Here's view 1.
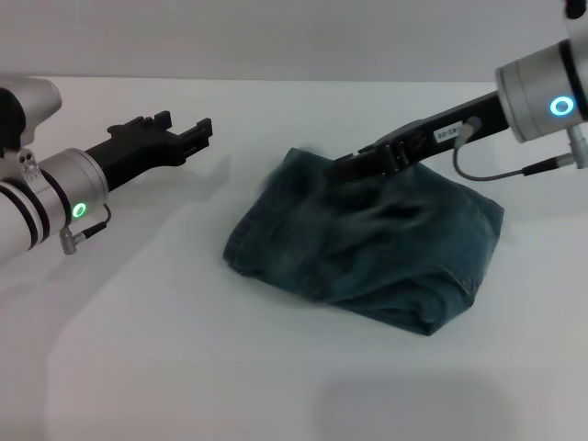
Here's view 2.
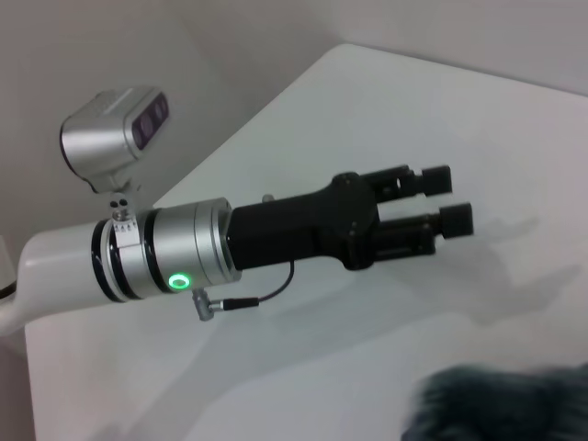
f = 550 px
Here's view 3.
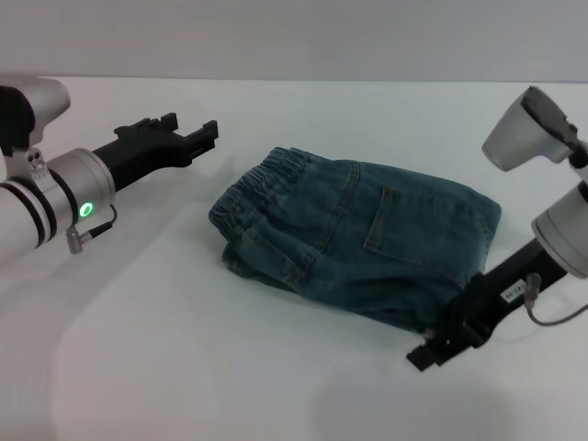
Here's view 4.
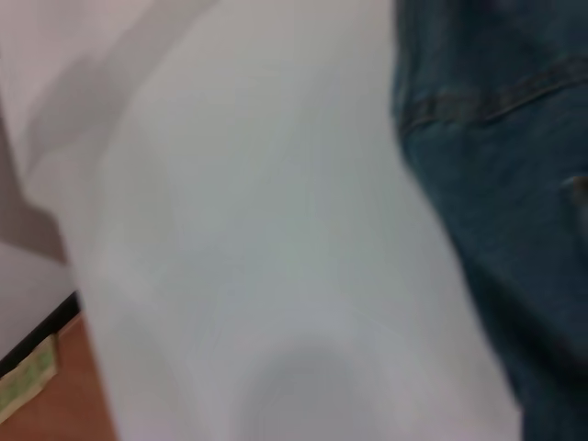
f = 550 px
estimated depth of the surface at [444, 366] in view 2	14.9 in
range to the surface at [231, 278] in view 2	14.2 in
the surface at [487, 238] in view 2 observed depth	16.8 in
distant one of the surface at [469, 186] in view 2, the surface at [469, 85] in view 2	The surface at [469, 85] in view 2
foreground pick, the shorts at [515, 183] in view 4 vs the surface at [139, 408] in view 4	The shorts at [515, 183] in view 4
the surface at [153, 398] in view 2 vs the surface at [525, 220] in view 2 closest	The surface at [525, 220] in view 2
